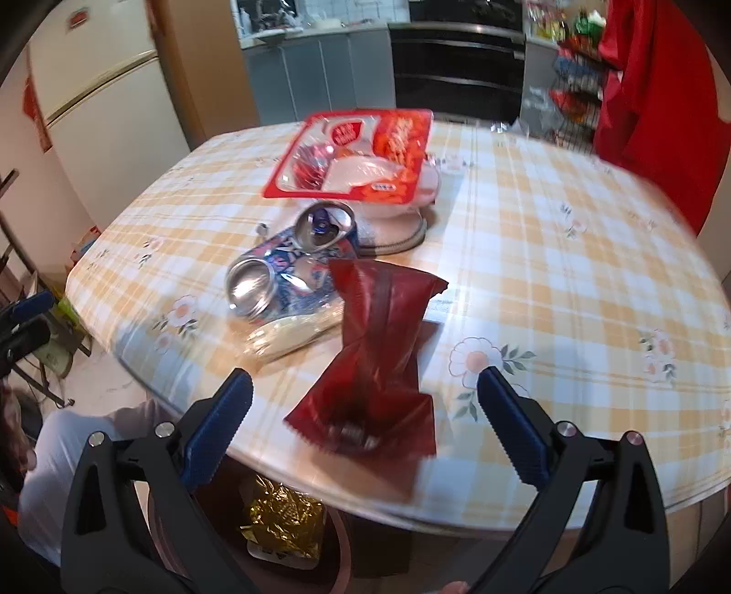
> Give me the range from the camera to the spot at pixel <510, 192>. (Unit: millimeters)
Roughly 302 millimeters.
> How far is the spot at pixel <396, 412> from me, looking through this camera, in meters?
Roughly 0.143 meters.
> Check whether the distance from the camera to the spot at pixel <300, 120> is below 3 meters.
Yep.
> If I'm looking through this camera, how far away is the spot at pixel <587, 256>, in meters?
Roughly 0.227 meters.
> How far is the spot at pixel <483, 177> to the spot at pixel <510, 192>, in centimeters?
Roughly 4.5 centimeters.
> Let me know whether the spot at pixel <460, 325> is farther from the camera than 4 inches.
Yep.
